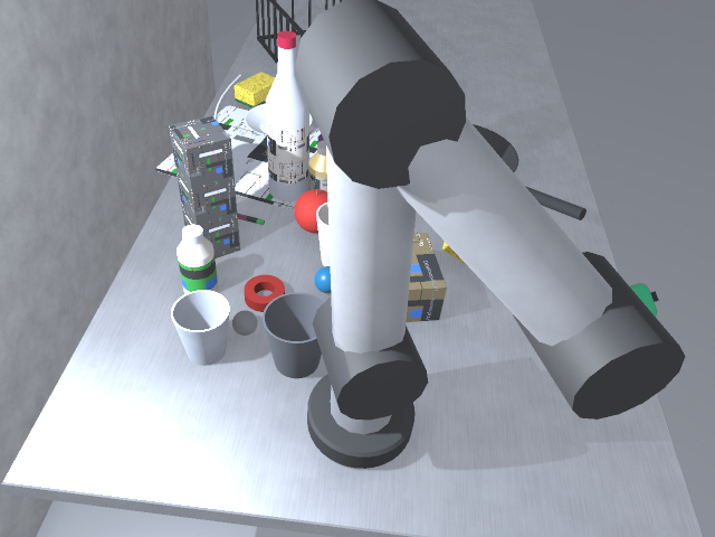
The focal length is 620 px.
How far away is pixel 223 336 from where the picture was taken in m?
0.845

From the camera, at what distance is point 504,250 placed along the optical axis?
503 mm

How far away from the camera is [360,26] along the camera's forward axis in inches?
17.99

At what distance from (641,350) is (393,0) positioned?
1.715 meters

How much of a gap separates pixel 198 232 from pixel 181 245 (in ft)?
0.114

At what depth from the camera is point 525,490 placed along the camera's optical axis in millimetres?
763

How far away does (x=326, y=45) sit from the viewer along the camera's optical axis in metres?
0.465

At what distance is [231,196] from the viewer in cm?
96.7

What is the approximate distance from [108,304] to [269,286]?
0.808ft

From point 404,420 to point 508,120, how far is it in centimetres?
89.3

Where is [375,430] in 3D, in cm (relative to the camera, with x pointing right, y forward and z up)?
(2.3, 76.6, -20.0)

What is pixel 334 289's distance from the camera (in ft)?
2.033

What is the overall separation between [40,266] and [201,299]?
0.668m

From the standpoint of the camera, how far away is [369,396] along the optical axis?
0.678m

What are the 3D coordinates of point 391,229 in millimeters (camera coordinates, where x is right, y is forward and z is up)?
(30, 542, 34)

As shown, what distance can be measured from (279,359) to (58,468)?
29.8 cm

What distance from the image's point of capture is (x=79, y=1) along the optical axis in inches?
54.20

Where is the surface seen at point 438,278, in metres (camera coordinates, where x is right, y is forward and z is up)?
(0.121, 0.925, -0.014)
